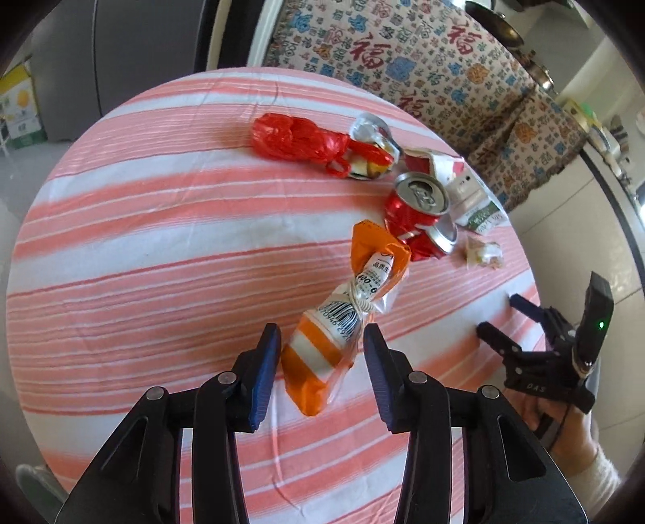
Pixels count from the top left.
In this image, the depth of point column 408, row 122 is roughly 33.9 centimetres.
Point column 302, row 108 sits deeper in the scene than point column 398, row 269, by 11.6 centimetres.
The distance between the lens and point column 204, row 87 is 20.3 centimetres.
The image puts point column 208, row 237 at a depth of 13.6 centimetres.
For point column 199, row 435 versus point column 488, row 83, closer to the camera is point column 199, row 435.
